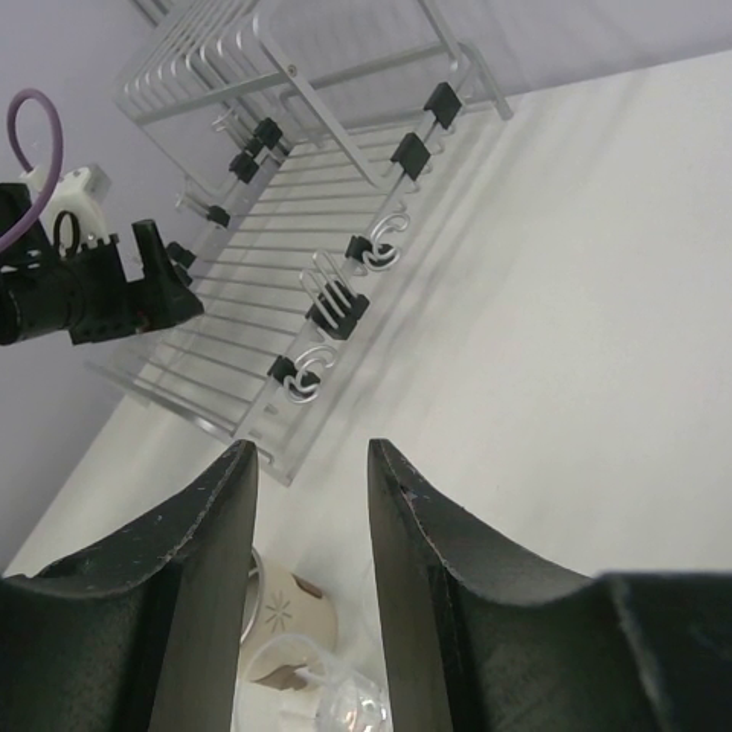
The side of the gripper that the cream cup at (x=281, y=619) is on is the left.
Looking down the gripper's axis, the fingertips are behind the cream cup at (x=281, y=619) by 3.1 cm.
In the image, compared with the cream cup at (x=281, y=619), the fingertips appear higher.
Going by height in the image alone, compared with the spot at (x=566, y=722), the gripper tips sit higher.
